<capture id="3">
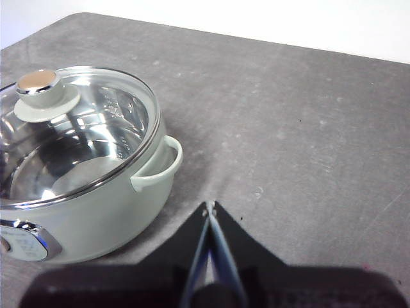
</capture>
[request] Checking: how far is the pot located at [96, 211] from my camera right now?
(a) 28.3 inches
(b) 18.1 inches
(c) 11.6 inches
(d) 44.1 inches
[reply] c
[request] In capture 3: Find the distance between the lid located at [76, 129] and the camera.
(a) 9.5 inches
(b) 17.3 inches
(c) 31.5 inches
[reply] b
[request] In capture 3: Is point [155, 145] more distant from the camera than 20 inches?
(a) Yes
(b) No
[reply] b
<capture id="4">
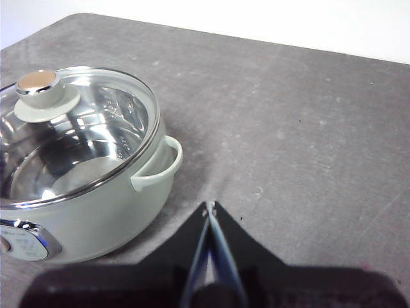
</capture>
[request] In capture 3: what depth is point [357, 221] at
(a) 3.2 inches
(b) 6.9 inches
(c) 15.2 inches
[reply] c
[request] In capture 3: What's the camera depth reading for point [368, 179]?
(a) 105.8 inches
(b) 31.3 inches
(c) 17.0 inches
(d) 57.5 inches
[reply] c
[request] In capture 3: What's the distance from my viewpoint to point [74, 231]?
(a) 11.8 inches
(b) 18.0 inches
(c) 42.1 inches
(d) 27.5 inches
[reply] a
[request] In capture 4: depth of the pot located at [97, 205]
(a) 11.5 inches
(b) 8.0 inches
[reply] a
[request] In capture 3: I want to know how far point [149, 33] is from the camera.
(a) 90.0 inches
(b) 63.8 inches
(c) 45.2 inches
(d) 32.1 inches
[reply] d
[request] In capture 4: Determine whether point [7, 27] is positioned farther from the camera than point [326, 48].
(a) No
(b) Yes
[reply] b
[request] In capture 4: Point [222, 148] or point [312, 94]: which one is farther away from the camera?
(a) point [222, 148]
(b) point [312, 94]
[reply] b
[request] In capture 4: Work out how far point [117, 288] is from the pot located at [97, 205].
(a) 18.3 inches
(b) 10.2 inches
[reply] b
